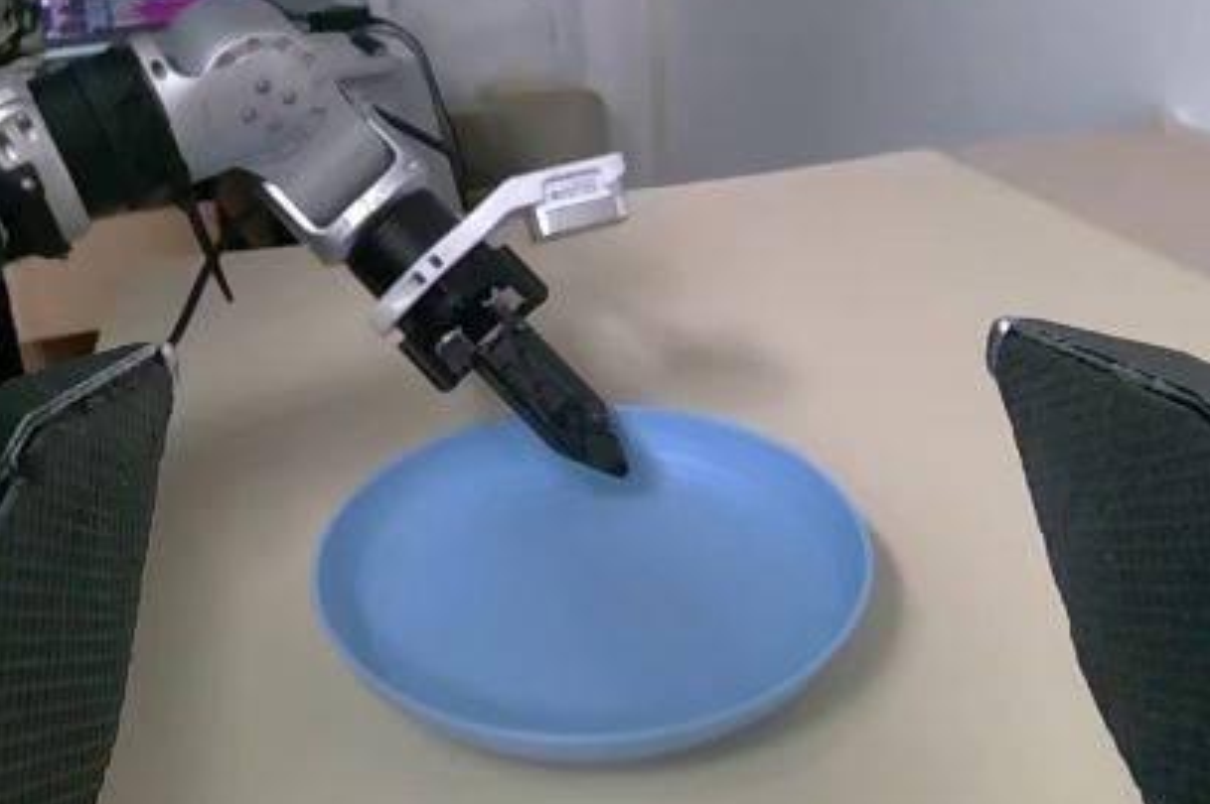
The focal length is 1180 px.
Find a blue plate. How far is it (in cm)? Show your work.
Pixel: (552, 608)
Edges: (321, 608), (871, 568)
Span in pixels = sqrt((871 - 321)^2 + (608 - 568)^2) = 551 px
Physical span ≈ 17.8 cm
Depth = focal length * physical span / span in pixels = 1180 * 17.8 / 551 = 38.1 cm
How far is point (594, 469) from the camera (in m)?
0.46
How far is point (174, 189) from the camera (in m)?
0.45
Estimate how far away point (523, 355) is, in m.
0.46
